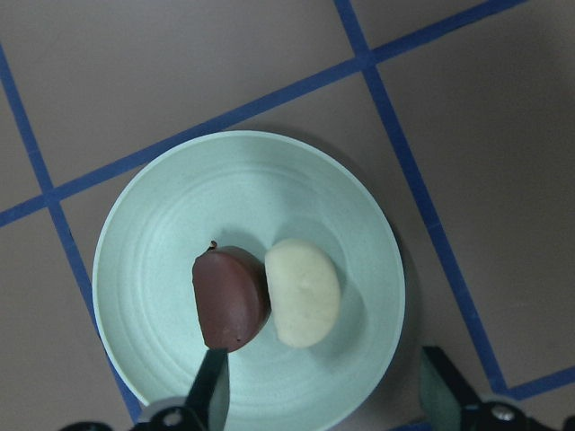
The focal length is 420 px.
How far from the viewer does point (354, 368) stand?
10.51 inches

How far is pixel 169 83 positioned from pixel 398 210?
0.581 feet

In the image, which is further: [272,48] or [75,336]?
[75,336]

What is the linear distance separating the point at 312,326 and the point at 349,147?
0.12 m

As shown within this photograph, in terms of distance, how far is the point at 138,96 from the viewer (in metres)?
0.29

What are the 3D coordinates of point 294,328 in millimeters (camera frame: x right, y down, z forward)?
(3, 64, 241)

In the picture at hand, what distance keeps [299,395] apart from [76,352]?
16.3 centimetres

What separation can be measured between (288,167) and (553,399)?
22.7 centimetres

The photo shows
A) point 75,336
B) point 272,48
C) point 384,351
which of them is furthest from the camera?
point 75,336

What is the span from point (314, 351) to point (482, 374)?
0.11m

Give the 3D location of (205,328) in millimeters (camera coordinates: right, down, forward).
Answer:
(-51, 67, 250)

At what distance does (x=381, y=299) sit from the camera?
26.1 centimetres

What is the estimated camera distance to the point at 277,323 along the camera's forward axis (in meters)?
0.24

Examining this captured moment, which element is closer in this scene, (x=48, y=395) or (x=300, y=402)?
(x=300, y=402)

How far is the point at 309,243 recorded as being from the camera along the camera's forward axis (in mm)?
252

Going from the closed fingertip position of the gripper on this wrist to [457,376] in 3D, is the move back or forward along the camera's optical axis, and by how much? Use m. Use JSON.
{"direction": "back", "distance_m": 0.033}

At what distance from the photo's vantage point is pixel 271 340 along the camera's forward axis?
0.28 meters

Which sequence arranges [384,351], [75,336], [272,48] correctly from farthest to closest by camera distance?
[75,336] → [272,48] → [384,351]

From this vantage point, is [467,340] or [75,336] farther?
[75,336]

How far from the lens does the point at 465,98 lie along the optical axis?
0.27 meters

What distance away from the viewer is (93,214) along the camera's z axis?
11.60 inches

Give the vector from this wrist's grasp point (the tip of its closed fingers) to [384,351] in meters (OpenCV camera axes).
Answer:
(0.045, 0.025, 0.096)

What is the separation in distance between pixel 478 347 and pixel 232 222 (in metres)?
0.18

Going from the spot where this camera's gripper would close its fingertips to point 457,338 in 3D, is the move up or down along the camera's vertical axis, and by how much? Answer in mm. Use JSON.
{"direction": "down", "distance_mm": 22}

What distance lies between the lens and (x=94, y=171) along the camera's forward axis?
0.29m

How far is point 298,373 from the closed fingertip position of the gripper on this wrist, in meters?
0.13

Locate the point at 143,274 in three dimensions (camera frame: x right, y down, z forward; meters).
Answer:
(-0.100, 0.039, 0.286)
